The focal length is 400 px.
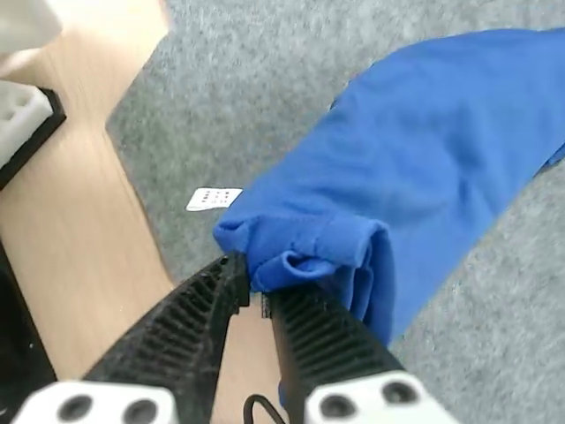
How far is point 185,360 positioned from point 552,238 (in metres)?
0.249

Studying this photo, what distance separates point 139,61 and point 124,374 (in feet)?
0.602

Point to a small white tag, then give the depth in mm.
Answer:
(214, 199), 220 mm

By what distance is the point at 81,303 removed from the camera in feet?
0.675

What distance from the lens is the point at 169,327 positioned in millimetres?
97

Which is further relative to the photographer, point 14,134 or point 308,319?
point 14,134

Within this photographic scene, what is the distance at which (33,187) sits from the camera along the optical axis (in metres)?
0.207

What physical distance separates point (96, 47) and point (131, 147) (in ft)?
0.187

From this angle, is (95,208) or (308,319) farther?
(95,208)

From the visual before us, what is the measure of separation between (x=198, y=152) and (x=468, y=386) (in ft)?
0.672

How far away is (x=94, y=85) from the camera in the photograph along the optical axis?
8.47 inches

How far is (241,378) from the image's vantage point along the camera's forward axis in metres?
0.214

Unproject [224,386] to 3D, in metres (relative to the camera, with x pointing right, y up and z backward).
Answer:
(-0.028, -0.095, -0.212)

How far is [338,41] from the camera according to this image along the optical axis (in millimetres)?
239

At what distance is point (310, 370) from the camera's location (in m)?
0.086

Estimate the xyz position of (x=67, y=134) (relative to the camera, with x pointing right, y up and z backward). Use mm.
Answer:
(-110, 38, -211)

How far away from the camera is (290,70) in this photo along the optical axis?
0.233 m

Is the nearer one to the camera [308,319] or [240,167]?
[308,319]
